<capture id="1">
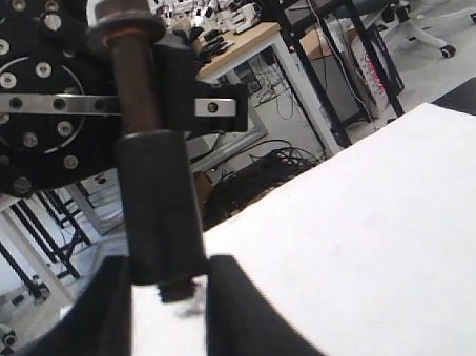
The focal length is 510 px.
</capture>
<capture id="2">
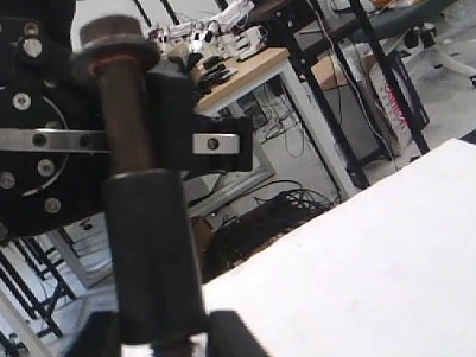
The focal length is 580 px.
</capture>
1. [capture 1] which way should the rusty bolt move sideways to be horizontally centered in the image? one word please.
right
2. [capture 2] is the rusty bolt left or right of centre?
left
